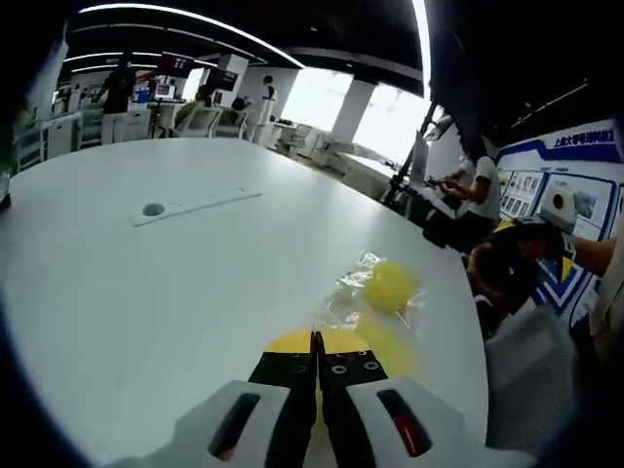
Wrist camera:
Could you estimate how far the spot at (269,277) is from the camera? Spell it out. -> twenty-five centimetres
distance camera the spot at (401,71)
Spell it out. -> two hundred eighty-seven centimetres
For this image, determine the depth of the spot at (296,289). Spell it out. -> twenty-five centimetres
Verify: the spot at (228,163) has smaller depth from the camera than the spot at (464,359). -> no
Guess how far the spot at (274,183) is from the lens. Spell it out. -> fifty-four centimetres
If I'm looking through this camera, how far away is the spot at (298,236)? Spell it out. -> thirty-six centimetres
